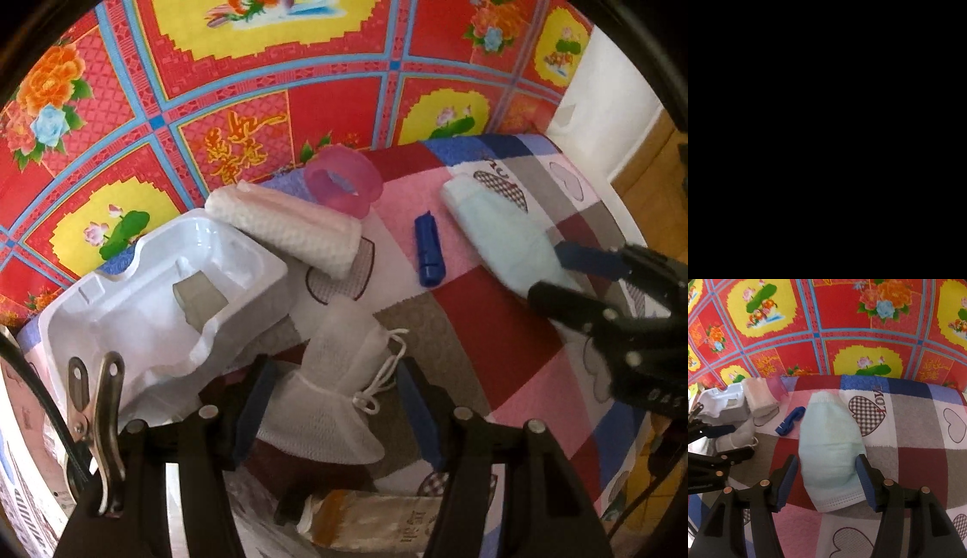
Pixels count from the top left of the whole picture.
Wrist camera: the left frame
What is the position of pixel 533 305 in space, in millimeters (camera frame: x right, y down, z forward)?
(107, 6, 111)

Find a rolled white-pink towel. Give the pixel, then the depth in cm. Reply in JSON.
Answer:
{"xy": [288, 228], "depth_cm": 11.7}

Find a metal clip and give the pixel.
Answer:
(99, 412)

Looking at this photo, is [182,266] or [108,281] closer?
[108,281]

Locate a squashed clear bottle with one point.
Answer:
(252, 520)

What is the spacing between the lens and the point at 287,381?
10.8cm

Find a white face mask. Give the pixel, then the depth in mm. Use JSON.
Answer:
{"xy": [331, 387], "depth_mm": 108}

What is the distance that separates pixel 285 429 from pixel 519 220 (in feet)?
0.572

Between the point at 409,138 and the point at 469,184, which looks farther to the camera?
the point at 409,138

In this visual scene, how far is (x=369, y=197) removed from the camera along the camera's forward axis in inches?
5.33

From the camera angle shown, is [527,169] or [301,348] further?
[527,169]

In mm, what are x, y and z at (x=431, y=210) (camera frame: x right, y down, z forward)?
(65, -55, 159)

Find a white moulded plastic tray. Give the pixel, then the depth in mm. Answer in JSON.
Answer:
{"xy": [142, 318], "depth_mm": 106}

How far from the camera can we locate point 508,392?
4.60 inches

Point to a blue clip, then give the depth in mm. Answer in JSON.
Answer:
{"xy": [428, 249], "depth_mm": 141}

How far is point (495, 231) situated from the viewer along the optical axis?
0.437 feet

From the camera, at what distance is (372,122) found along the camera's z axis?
163 millimetres

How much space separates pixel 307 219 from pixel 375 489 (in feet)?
0.451

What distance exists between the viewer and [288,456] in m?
0.107

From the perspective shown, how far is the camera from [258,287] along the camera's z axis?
104mm

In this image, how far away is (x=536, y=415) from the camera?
0.110 metres

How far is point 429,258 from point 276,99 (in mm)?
129

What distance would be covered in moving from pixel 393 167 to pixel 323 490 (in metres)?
0.204
